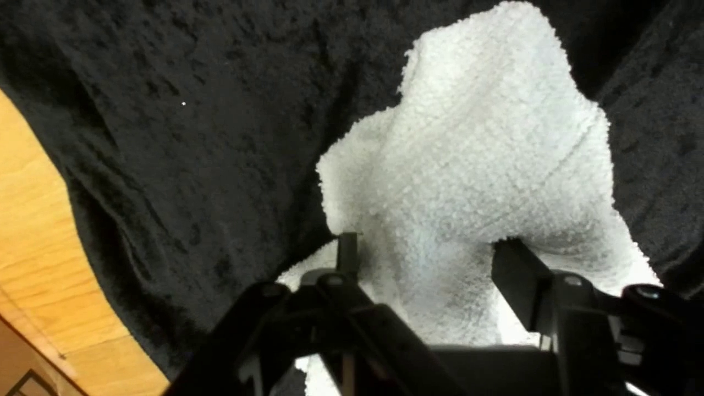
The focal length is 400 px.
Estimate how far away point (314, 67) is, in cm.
16.5
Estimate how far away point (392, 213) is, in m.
0.142
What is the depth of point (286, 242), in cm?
20.2
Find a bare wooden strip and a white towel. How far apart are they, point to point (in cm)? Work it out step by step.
Bare wooden strip: pixel (44, 231), depth ≈ 20.5 cm
White towel: pixel (484, 154), depth ≈ 13.0 cm
Gap in the image plane ≈ 20.2 cm
Depth gap = 20.5 - 13.0 = 7.5 cm
Total distance = sqrt(gap in the image plane^2 + depth gap^2) = sqrt(20.2^2 + 7.5^2) = 21.5 cm
